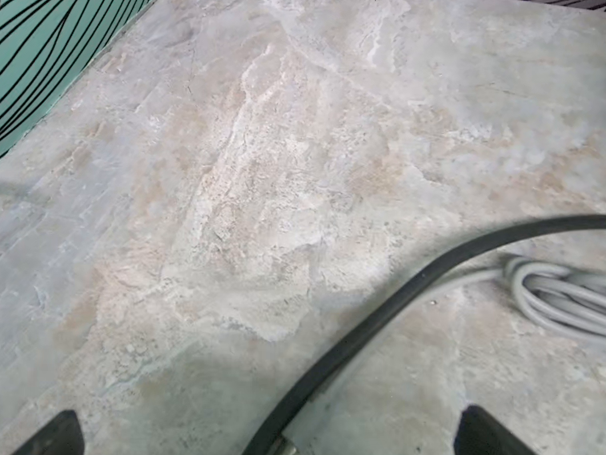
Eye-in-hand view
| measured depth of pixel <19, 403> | 5.8 inches. |
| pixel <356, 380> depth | 6.4 inches. |
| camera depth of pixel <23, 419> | 5.7 inches. |
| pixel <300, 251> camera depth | 7.6 inches. |
